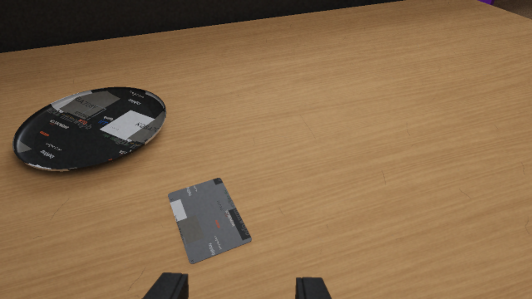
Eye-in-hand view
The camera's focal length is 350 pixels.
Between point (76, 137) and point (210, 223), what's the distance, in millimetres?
215
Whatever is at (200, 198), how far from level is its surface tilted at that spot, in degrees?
0
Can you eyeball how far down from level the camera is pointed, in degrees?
39
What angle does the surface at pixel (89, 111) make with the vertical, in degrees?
90
